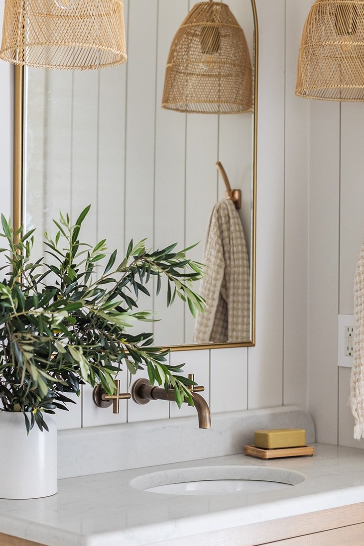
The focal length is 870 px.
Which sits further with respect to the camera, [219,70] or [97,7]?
[219,70]

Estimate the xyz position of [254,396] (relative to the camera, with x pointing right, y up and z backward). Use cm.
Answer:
(18, -30, -211)

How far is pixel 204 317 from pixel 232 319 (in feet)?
0.28

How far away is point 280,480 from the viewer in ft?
5.99

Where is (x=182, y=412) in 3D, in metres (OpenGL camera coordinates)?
(0.00, -0.31, -1.96)

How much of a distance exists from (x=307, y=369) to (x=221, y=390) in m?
0.30

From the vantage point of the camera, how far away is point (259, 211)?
2.13 meters

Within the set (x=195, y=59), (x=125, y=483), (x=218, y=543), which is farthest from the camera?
(x=195, y=59)

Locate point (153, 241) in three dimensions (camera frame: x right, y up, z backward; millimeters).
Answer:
(-61, 69, -1897)

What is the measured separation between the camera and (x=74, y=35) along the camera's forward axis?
150 centimetres

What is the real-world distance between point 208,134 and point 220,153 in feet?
0.18

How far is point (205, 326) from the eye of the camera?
6.57 feet

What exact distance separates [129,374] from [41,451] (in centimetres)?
38

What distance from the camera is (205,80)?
201 centimetres

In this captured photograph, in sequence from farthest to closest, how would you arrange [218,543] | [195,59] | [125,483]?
[195,59]
[125,483]
[218,543]

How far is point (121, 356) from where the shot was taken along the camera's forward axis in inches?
59.9

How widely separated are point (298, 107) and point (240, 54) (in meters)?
0.23

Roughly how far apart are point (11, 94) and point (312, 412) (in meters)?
1.09

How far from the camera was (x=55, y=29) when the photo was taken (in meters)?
1.51

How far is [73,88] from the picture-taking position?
1.76m

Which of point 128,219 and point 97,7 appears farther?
point 128,219

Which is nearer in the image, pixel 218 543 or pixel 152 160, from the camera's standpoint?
pixel 218 543

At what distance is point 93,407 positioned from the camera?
1.80m
